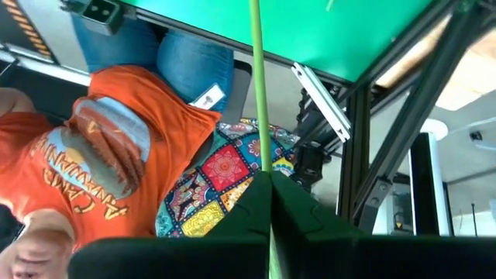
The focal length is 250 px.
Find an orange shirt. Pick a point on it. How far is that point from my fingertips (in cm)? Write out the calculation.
Where the fingertips would meet: pixel (271, 181), depth ≈ 10.9 cm
Orange shirt: pixel (95, 169), depth ≈ 73.3 cm
Forward = object depth − fingertip depth = 73.3 − 10.9 = 62.4 cm
Right of the fingertips ≈ -45.6 cm
Down from the fingertips ≈ 7.2 cm
Total distance = √(forward² + right² + down²) = √(62.4² + (-45.6)² + 7.2²) = 77.6 cm
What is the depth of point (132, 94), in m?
0.75
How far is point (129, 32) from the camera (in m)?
0.73
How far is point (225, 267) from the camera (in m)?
0.04
